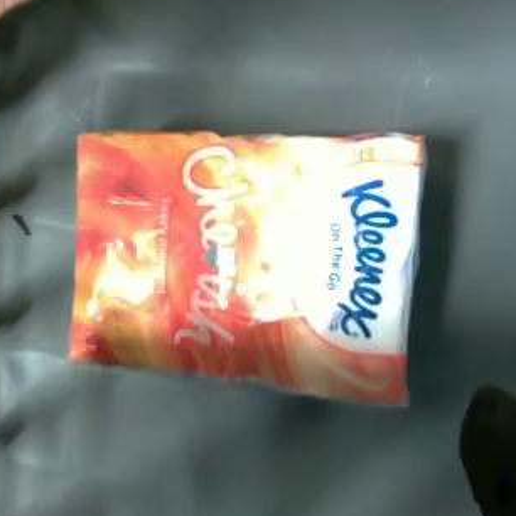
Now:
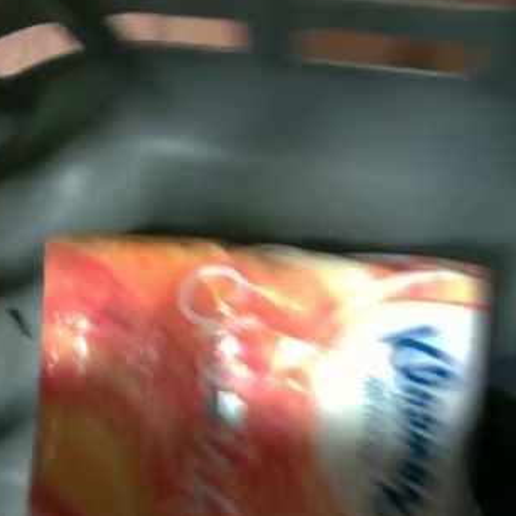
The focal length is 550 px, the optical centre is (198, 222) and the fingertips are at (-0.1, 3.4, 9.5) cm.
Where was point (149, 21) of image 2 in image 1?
out of view
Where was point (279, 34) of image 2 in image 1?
out of view
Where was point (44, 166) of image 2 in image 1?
[29, 94]
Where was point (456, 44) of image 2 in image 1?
out of view
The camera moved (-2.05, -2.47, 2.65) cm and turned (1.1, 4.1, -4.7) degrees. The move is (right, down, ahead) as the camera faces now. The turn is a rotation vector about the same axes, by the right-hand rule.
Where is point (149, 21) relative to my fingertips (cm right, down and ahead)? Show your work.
In image 1: out of view, so can't triangulate
Depth by eye ≈ 10.1 cm
Right of the camera = (x − centre x) × depth / focal length = (149 − 198) × 10.1 / 550 = -0.9 cm
Down from the camera = (y − centre y) × depth / focal length = (21 − 222) × 10.1 / 550 = -3.7 cm
From the fingertips = (right, down, depth) − fingertips = (-0.9, -3.7, 10.1) − (-0.1, 3.4, 9.5) = (-0.8, -7.1, 0.6) cm
If I closed now, would that point be between the fingertips? no
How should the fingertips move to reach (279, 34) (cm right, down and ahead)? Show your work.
In image 1: out of view, so can't triangulate
Depth by eye ≈ 9.4 cm
Right of the camera = (x − centre x) × depth / focal length = (279 − 198) × 9.4 / 550 = 1.4 cm
Down from the camera = (y − centre y) × depth / focal length = (34 − 222) × 9.4 / 550 = -3.2 cm
From the fingertips = (right, down, depth) − fingertips = (1.4, -3.2, 9.4) − (-0.1, 3.4, 9.5) = (1.5, -6.6, -0.1) cm
If I closed now, would that point be between the fingertips? no
